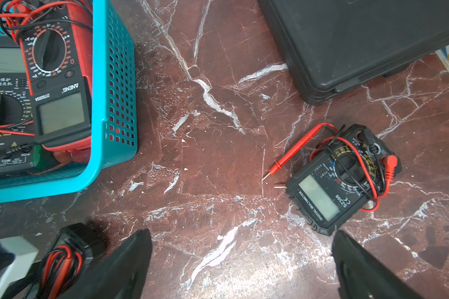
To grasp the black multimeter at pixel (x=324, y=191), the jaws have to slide right.
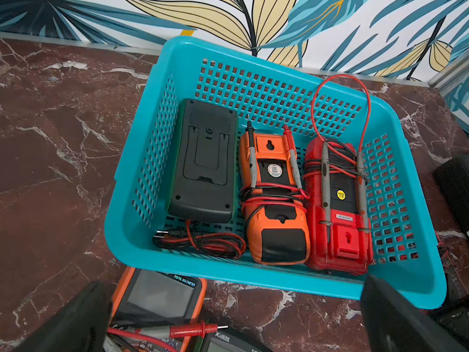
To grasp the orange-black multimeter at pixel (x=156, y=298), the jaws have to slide left.
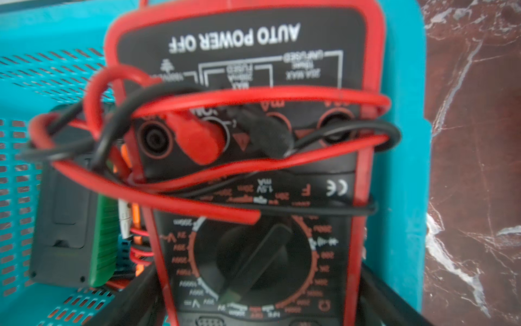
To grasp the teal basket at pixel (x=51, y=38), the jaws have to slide left.
